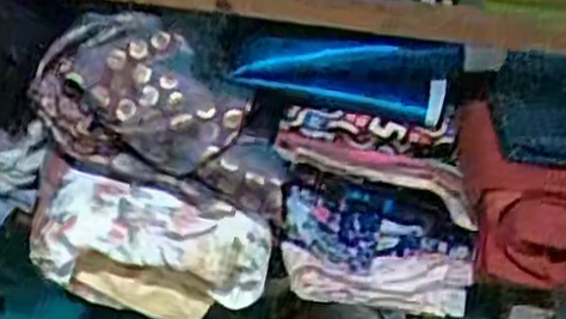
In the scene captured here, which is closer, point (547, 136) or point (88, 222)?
point (88, 222)

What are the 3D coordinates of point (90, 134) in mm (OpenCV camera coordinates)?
(-165, -21, 742)

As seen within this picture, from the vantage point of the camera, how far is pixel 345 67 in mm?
775

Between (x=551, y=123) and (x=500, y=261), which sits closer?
(x=500, y=261)

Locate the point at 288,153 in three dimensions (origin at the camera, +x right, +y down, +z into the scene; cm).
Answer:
(0.5, -0.5, 76.6)

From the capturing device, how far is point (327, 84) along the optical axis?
77.3 cm

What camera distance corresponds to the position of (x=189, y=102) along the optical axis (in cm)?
74.1

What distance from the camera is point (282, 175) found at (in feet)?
2.508

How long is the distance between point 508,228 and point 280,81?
0.774ft

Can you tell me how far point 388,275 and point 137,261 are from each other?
230 mm

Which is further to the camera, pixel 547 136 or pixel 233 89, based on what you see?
pixel 547 136

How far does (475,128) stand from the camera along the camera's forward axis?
79.1cm

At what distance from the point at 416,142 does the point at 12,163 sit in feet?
1.243

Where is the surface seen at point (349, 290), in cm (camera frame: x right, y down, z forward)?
(6.1, 12.2, 79.8)

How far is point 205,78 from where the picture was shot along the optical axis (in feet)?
2.482

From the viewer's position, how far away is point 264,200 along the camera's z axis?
0.768 m

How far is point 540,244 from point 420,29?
224mm

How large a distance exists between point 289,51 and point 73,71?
0.604ft

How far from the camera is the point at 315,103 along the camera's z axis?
772 mm

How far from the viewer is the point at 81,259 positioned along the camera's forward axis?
74.3 centimetres

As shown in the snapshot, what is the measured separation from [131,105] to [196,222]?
4.57 inches
